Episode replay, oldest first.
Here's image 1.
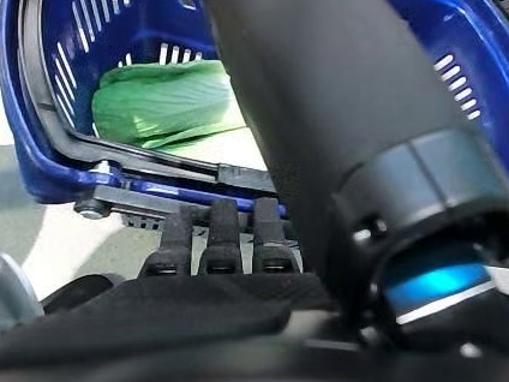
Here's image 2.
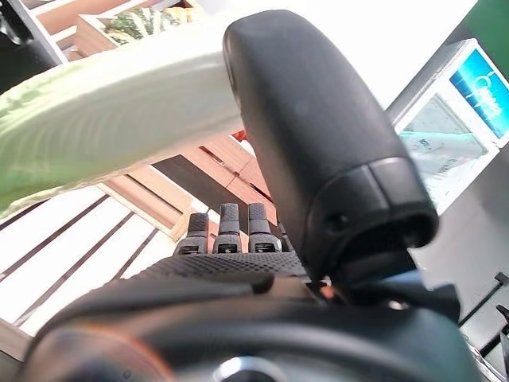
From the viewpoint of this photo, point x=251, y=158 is 53.3 centimetres away.
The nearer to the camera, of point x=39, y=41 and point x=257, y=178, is point x=39, y=41.
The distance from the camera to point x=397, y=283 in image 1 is 5.6 centimetres.
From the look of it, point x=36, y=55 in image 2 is 20.7 centimetres from the camera.
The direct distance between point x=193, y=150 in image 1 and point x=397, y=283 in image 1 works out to 37.4 centimetres.
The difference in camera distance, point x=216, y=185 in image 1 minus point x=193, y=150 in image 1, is -18.1 centimetres.
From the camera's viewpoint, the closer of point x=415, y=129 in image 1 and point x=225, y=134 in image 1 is point x=415, y=129 in image 1.
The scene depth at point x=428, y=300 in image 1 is 5.5 centimetres.
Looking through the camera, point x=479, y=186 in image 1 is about 5.2 centimetres away.
